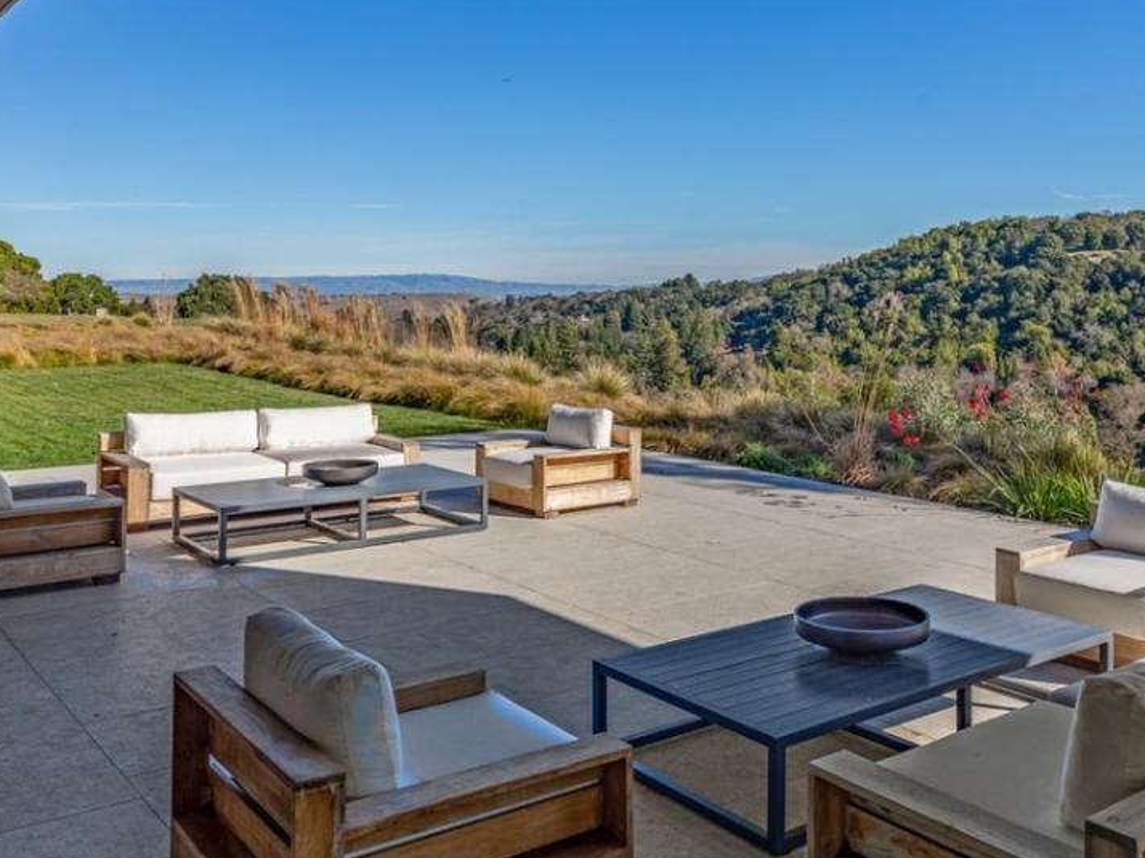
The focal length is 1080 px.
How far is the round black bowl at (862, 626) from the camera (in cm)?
320.3
